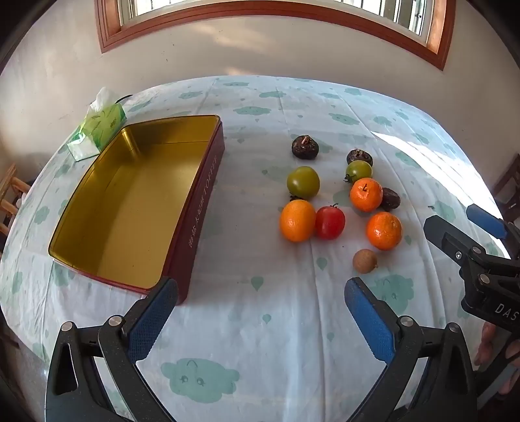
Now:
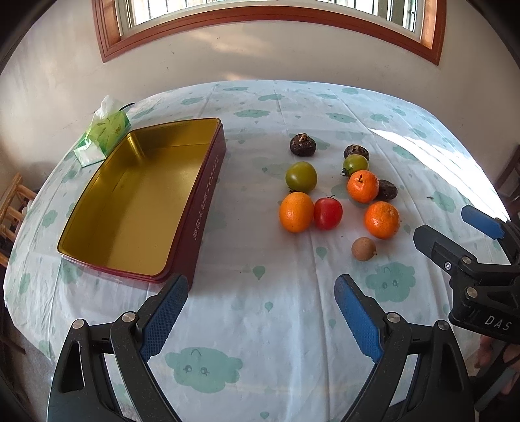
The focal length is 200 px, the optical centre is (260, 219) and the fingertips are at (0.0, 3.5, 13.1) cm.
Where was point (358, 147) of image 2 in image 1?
[362, 152]
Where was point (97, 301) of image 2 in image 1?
[90, 306]
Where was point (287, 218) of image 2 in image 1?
[288, 227]
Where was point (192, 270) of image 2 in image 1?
[187, 279]
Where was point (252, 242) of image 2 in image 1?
[251, 250]
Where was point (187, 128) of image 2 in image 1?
[184, 124]
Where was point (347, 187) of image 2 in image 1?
[350, 194]
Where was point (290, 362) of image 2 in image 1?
[287, 374]
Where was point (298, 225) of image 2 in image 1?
[299, 235]
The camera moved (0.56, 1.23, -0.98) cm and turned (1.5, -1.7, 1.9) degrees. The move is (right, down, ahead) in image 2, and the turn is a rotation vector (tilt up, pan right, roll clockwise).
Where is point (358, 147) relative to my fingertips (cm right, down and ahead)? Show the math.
In image 1: (362, 152)
Lens distortion: too large to triangulate
Estimated depth ≈ 25.4 cm
Right of the camera ≈ 14.3 cm
Down from the camera ≈ -10.7 cm
Offset = (right, down, depth) - fingertips = (14.3, -10.7, 25.4) - (0.0, 3.5, 13.1) = (14.3, -14.2, 12.3) cm
Between the fingers? no
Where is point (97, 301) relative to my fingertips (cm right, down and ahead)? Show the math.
In image 1: (90, 306)
Lens distortion: too large to triangulate
Estimated depth ≈ 15.8 cm
Right of the camera ≈ -18.7 cm
Down from the camera ≈ 9.4 cm
Offset = (right, down, depth) - fingertips = (-18.7, 9.4, 15.8) - (0.0, 3.5, 13.1) = (-18.7, 5.9, 2.7) cm
Between the fingers? no
